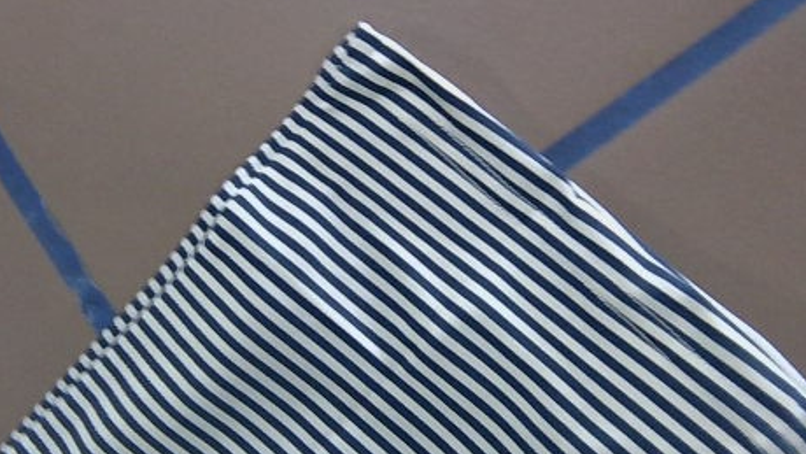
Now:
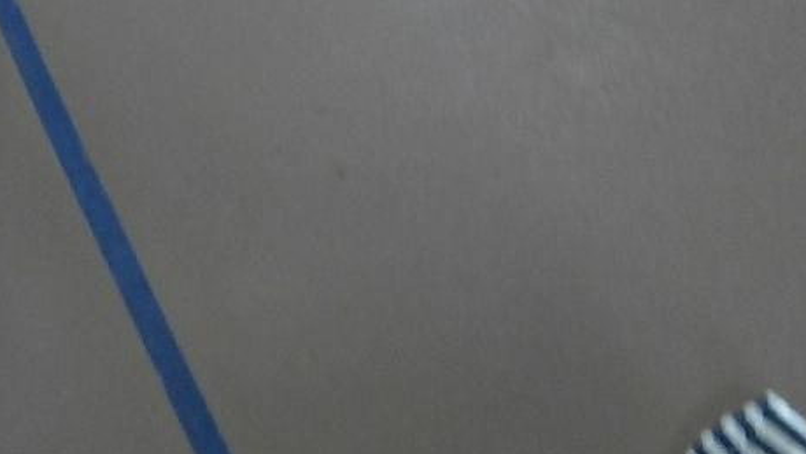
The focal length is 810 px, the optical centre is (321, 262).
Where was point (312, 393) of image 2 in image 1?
[54, 71]
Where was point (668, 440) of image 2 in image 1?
[306, 62]
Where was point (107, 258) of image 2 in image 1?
out of view
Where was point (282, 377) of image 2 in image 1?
[31, 63]
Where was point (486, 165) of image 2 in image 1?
out of view
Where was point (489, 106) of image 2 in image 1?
out of view
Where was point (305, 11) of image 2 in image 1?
out of view
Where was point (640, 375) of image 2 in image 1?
[286, 19]
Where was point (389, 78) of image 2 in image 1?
out of view
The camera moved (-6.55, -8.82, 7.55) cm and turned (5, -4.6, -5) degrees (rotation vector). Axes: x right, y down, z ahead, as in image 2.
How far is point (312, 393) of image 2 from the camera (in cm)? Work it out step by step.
Match in image 1: (54, 71)
Lens distortion: small
Without the rotation = (54, 71) rotated by (-5, 4.6, 5) degrees = (142, 129)
Parallax in y = 129 − 393 = -264 px
Pixels from centre = 129 − 262 = -133 px
Depth = (focal length × move down − pixels from centre × move ahead) ÷ parallax = (810 × (-8.82) − (-133) × 7.55) ÷ (-264) = (-7144.2 − (-1004.15)) ÷ (-264) = -6140.05 ÷ (-264) = 23.3 cm
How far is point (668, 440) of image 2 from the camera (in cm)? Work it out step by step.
Match in image 1: (306, 62)
Lens distortion: small
Without the rotation = (306, 62) rotated by (-5, 4.6, 5) degrees = (385, 137)
Parallax in y = 137 − 440 = -303 px
Pixels from centre = 137 − 262 = -125 px
Depth = (focal length × move down − pixels from centre × move ahead) ÷ parallax = (810 × (-8.82) − (-125) × 7.55) ÷ (-303) = (-7144.2 − (-943.75)) ÷ (-303) = -6200.45 ÷ (-303) = 20.5 cm
